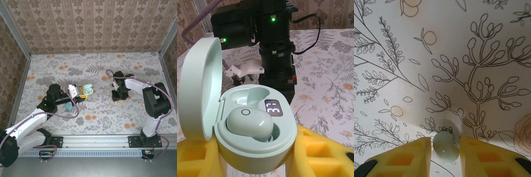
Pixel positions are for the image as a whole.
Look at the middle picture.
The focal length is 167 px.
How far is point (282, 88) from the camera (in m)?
0.306
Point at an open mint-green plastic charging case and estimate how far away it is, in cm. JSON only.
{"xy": [251, 158], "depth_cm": 6.4}
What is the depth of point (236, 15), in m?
0.259
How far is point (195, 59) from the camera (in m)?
0.066
